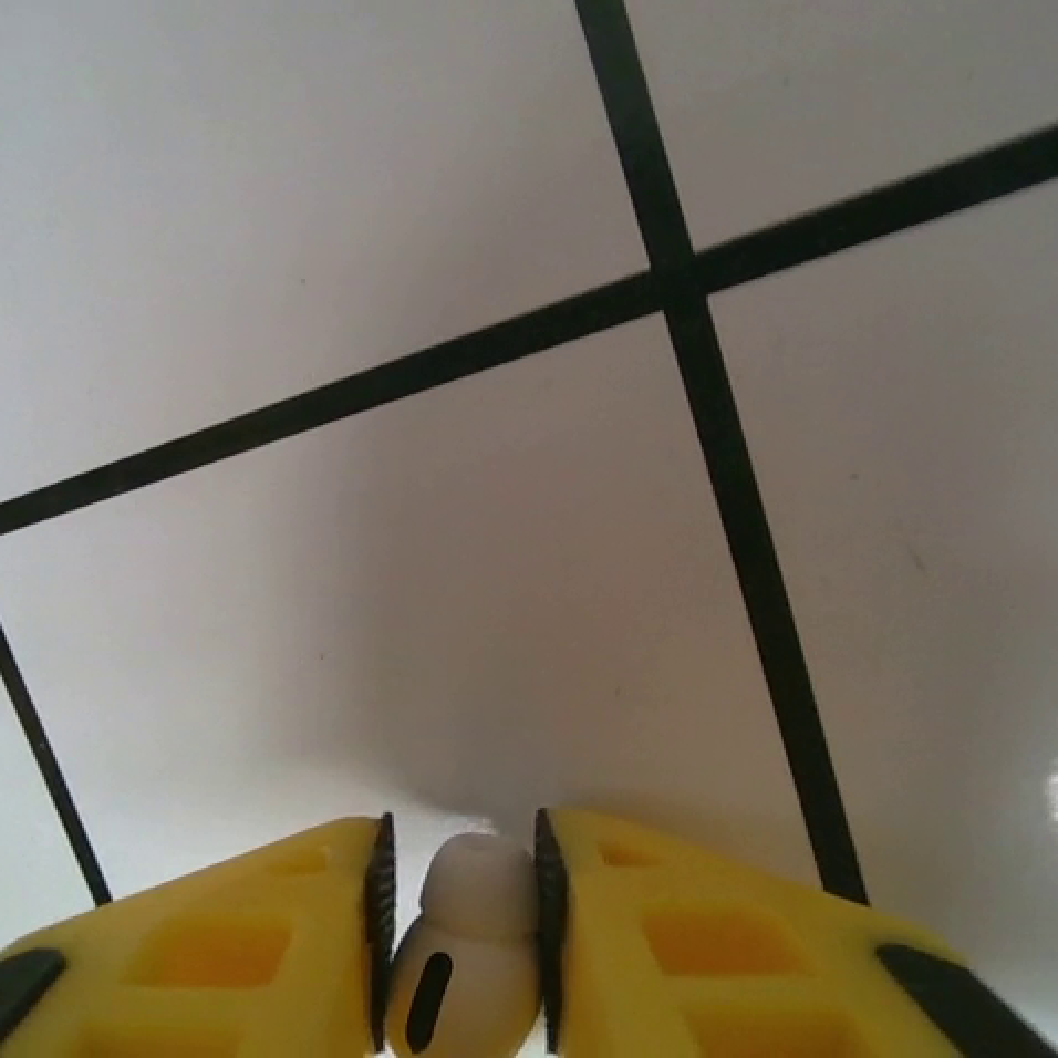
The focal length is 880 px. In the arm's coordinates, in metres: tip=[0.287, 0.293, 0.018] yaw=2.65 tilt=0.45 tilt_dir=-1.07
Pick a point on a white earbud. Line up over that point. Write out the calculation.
White earbud: pixel (468, 979)
Spot straight below the gripper: (465, 858)
Gap right in the image ≈ 0.002 m
Gap up in the image ≈ -0.009 m
Image right, in the arm's axes = (cos(yaw), sin(yaw)) = (cos(2.65), sin(2.65)) = (-0.882, 0.472)
Image up, in the arm's axes = (-sin(yaw), cos(yaw)) = (-0.472, -0.882)
Move = gap right × image right + gap up × image up = 0.002 × (-0.882, 0.472) + (-0.009) × (-0.472, -0.882) = (0.002, 0.009) m
Goal = tip + move = (0.287, 0.293) + (0.002, 0.009) = (0.289, 0.302) m
Distance to move = √(0.002² + 0.009²) = 0.009 m
Lined up to begin with (within 0.02 m)? 0.009 < 0.02, so yes
